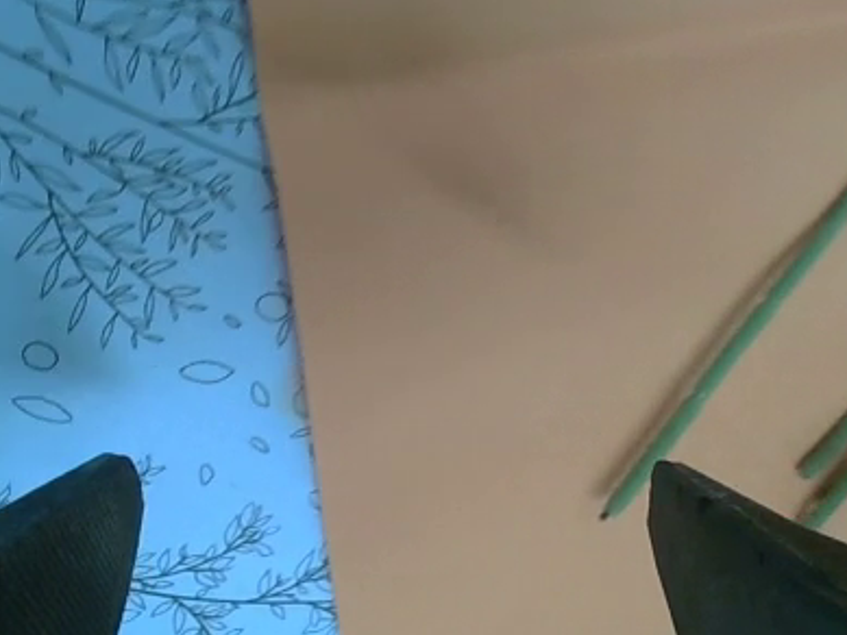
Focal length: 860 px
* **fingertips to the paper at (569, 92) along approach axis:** 7.9 cm
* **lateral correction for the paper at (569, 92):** Right
